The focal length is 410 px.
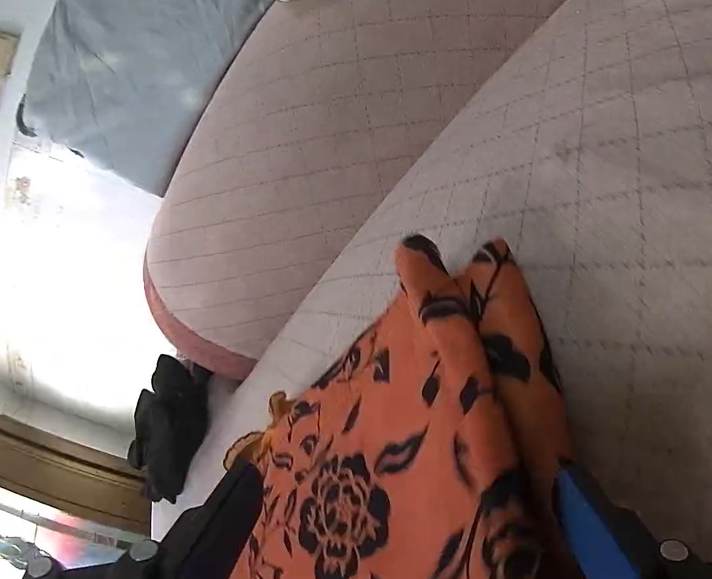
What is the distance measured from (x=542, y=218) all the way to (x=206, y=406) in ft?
1.839

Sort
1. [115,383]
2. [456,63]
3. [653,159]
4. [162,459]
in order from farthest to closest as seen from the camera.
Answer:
[115,383] > [162,459] > [456,63] > [653,159]

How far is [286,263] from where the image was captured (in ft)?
1.459

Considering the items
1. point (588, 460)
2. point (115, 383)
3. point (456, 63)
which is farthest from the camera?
point (115, 383)

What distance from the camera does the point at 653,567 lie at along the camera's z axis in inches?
1.95

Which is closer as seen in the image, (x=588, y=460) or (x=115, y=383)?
(x=588, y=460)

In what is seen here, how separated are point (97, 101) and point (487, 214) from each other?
558 millimetres

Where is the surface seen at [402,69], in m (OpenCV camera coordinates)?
(0.036, -0.199, 0.329)

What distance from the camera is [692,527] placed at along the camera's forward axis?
75mm

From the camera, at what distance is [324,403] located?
9.89 inches

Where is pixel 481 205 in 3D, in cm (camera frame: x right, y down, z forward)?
(7.5, -5.3, 23.8)

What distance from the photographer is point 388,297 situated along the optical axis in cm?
28.0

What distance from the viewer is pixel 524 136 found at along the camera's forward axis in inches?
9.03

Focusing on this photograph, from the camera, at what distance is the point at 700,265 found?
0.108m

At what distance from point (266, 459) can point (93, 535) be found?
1118 millimetres

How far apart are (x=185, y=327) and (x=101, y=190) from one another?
1.264ft

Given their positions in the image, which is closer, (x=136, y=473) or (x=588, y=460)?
(x=588, y=460)

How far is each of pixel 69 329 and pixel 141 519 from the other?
0.637m

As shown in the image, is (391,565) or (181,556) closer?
(181,556)

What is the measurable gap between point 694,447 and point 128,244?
887mm

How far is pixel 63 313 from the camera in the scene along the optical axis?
0.831 meters

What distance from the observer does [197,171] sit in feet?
1.431

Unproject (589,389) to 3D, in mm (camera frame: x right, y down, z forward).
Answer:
(86, 35, 131)
